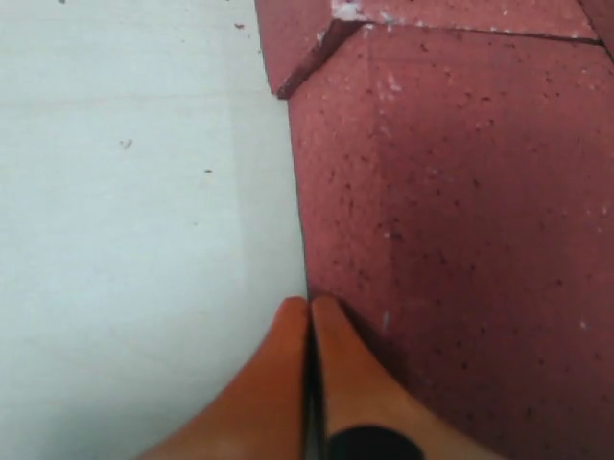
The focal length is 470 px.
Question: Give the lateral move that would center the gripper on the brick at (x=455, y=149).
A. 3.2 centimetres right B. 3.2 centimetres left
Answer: A

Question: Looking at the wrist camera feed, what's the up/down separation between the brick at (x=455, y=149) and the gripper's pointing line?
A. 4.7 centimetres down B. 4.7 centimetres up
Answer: B

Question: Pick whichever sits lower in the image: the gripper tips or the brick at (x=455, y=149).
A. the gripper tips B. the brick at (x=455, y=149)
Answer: A

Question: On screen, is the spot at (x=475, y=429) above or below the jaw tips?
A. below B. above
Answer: A

